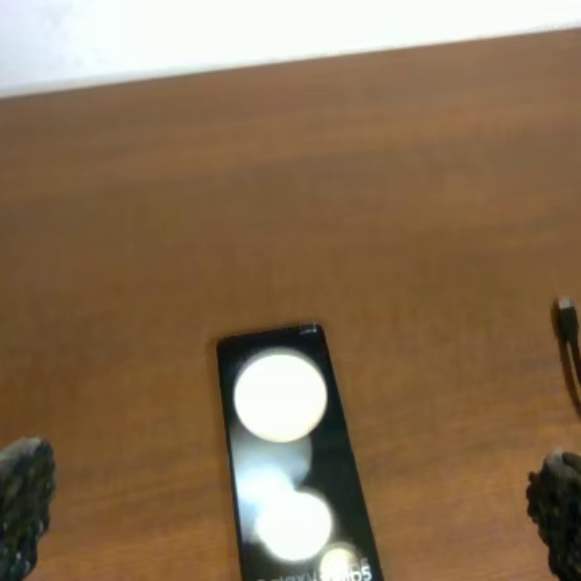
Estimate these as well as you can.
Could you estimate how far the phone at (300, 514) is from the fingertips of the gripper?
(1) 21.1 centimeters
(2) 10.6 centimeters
1
